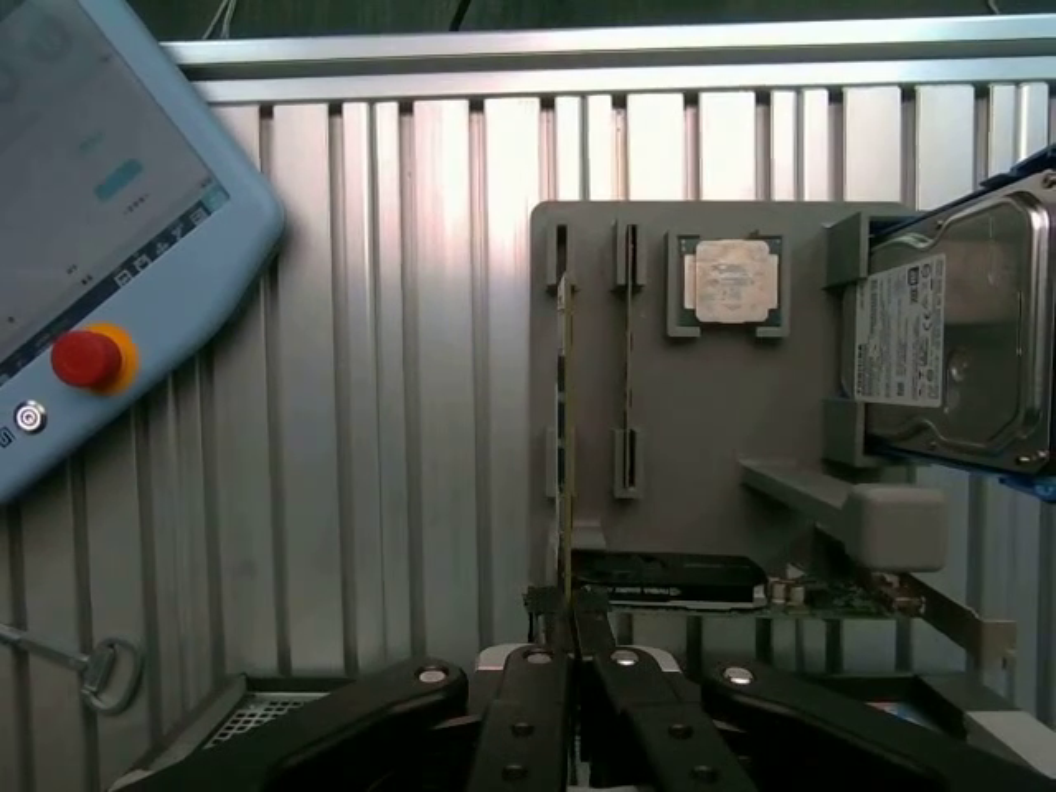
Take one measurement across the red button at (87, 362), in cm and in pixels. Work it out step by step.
Actual size ≈ 2.7 cm
Edge pixels: (87, 332), (87, 386)
Size in pixels = 386 − 332 = 54 px
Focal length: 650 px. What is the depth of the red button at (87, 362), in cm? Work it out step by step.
Depth = focal length × actual size ÷ size in pixels = 650 × 2.7 ÷ 54 = 32.5 cm
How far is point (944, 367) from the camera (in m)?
0.256
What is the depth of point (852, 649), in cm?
36.6
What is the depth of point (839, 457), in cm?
33.6
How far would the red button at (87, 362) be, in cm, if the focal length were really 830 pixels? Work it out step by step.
Depth = focal length × actual size ÷ size in pixels = 830 × 2.7 ÷ 54 = 41.5 cm
